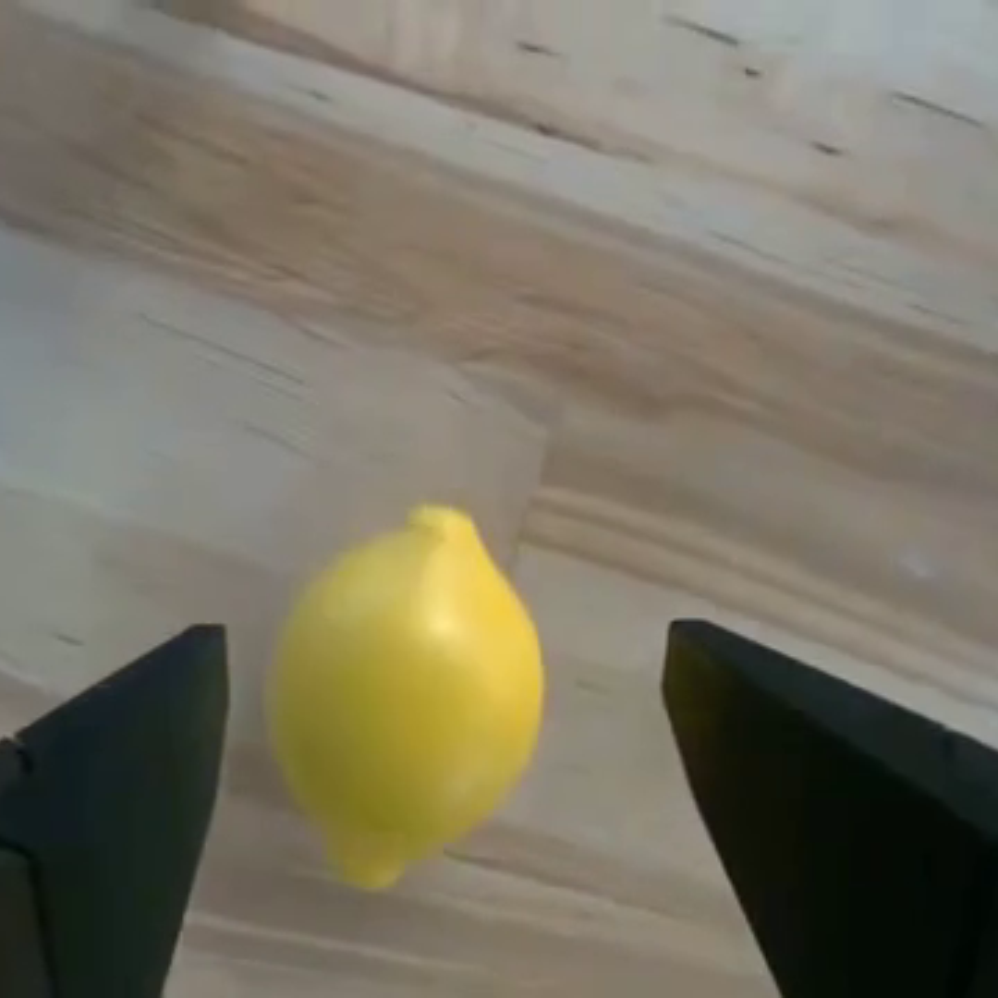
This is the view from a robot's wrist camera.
### teleop check: sideways distance from claw to the lemon? Measure in centimetres.
0.7 cm to the left.

### How far forward of the tool tip is the lemon, along the tool axis? Measure in centimetres.
1.6 cm.

